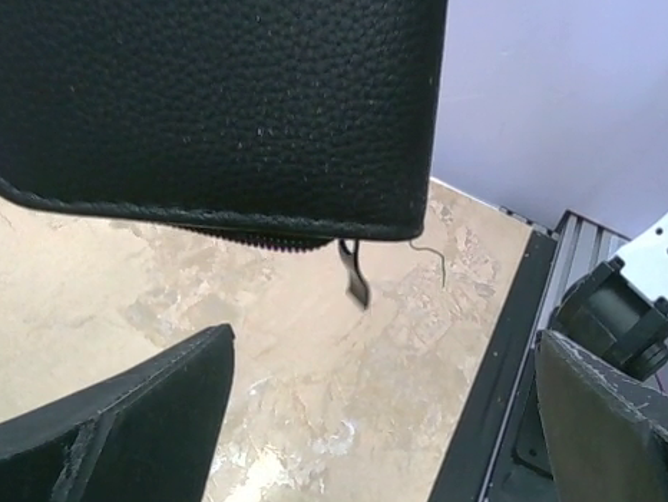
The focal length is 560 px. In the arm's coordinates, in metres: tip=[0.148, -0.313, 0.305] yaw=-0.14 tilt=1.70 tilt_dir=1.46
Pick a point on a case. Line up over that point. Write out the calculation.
Case: at (191, 62)
Where the gripper would land: (382, 343)
Error right in the image ≈ -0.052 m
Error up in the image ≈ 0.011 m
Image right, in the arm's axes = (cos(yaw), sin(yaw)) = (cos(-0.14), sin(-0.14)) = (0.990, -0.140)
Image up, in the arm's axes = (-sin(yaw), cos(yaw)) = (0.140, 0.990)
Move = error right × image right + error up × image up = -0.052 × (0.990, -0.140) + 0.011 × (0.140, 0.990) = (-0.050, 0.018) m
New position = tip + move = (0.148, -0.313) + (-0.050, 0.018) = (0.098, -0.295) m
Distance to move = √((-0.050)² + 0.018²) = 0.053 m
Lined up to begin with (within 0.02 m)? 0.053 ≥ 0.02, so no
